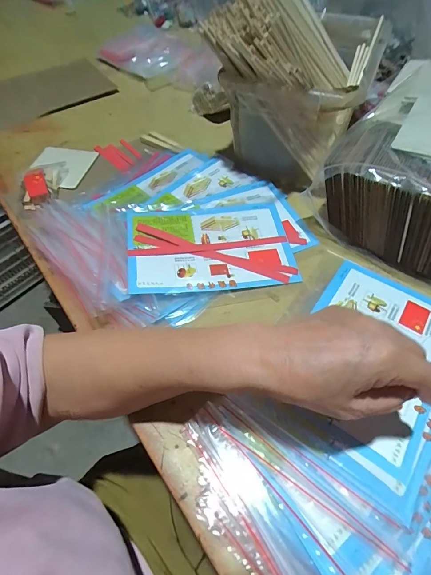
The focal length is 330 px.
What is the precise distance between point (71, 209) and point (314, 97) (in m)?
0.364

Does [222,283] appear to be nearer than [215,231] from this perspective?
Yes

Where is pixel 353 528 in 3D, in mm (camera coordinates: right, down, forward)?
(111, 192, 260)

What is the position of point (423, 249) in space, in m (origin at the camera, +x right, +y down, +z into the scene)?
(0.243, -0.044, 0.381)

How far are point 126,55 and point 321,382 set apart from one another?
1276 mm

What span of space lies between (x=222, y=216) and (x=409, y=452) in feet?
1.155

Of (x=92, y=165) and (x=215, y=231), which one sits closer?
(x=215, y=231)

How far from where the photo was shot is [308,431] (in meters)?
0.304

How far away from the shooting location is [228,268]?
1.390ft

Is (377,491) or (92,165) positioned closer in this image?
(377,491)

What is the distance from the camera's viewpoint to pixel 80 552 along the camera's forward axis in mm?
259

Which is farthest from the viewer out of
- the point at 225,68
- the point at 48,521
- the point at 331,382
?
the point at 225,68

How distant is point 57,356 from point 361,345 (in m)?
0.253

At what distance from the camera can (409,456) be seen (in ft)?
0.964

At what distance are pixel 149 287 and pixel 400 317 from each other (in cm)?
29.6

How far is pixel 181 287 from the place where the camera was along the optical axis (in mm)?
400

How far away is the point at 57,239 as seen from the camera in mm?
437

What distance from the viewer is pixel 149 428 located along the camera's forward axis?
0.315m

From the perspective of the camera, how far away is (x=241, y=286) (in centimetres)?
41.1

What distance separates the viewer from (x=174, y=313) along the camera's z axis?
1.287ft

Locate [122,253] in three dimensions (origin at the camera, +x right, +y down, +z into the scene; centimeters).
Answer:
(-12.1, -4.4, 42.5)

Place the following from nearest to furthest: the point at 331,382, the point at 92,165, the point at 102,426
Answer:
the point at 331,382 → the point at 92,165 → the point at 102,426

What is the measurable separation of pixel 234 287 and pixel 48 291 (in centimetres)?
124.0
